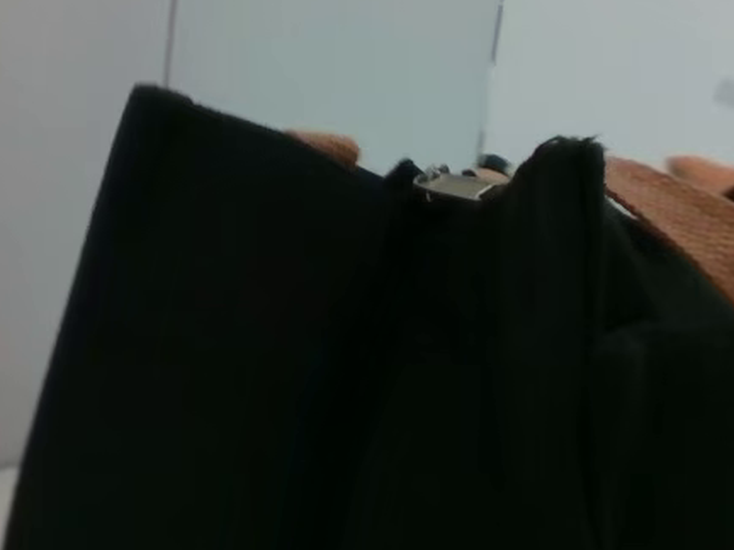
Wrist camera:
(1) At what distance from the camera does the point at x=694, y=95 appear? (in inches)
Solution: 34.6 in
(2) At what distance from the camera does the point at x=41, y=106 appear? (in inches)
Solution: 22.1 in
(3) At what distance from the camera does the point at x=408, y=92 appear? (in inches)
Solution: 33.8 in
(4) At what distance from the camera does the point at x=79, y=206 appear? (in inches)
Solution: 23.6 in
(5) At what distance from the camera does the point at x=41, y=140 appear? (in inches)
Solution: 22.3 in
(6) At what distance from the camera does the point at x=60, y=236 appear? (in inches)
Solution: 23.4 in
